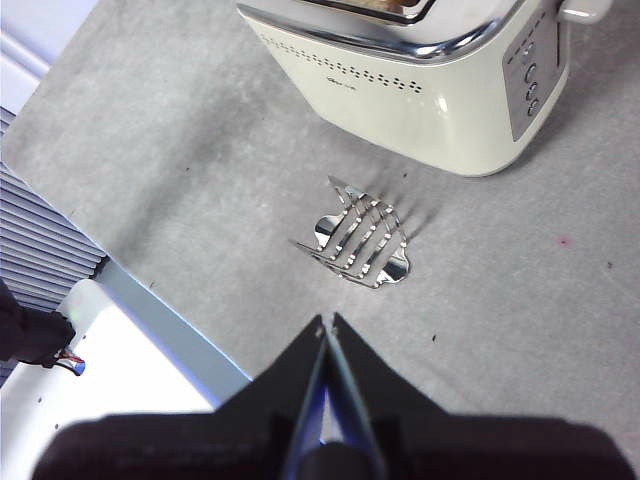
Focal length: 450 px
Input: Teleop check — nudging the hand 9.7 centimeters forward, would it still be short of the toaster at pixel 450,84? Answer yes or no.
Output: Yes
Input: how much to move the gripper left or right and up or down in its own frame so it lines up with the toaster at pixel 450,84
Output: Right: 7.8 centimeters and up: 5.9 centimeters
